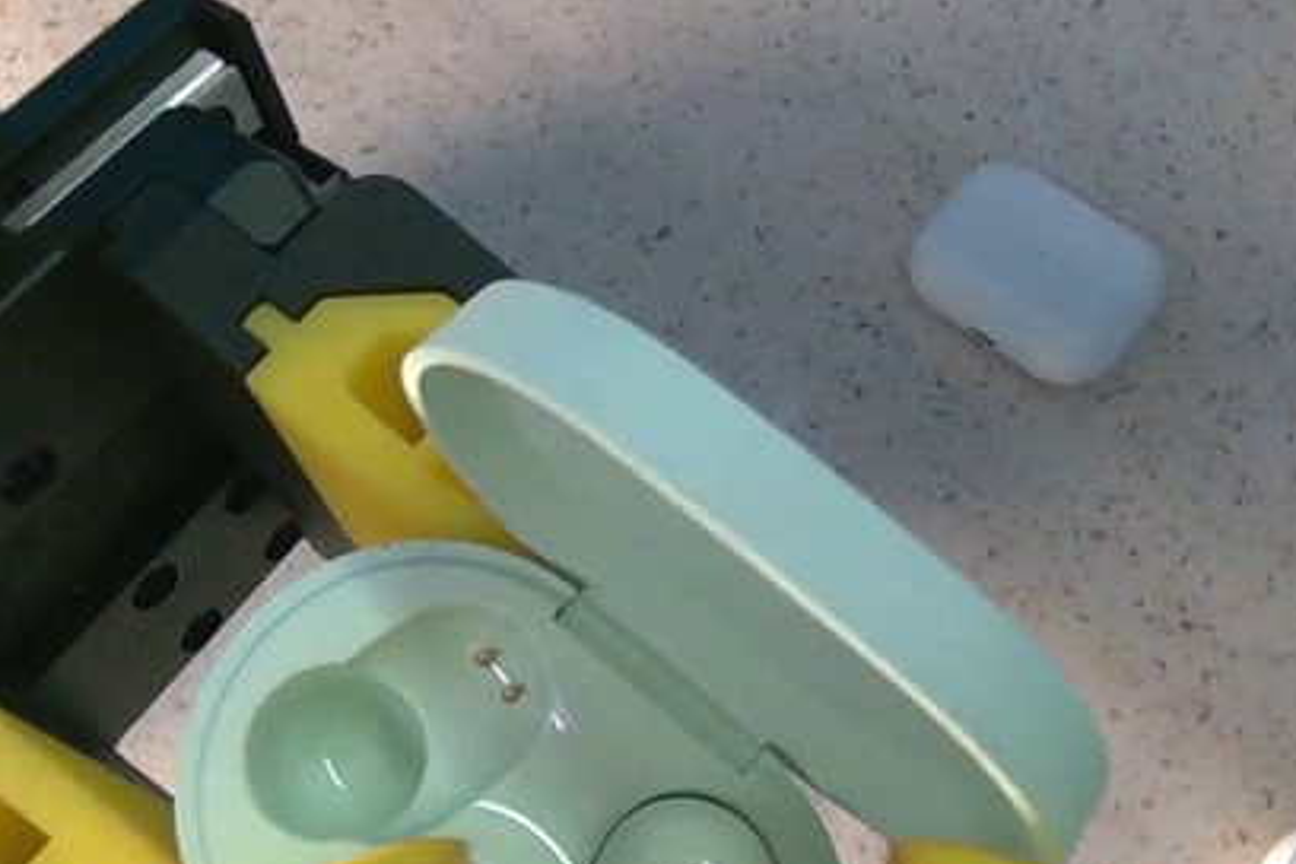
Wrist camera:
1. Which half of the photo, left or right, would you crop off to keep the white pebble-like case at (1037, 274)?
left
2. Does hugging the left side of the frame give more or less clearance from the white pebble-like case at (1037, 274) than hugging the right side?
more
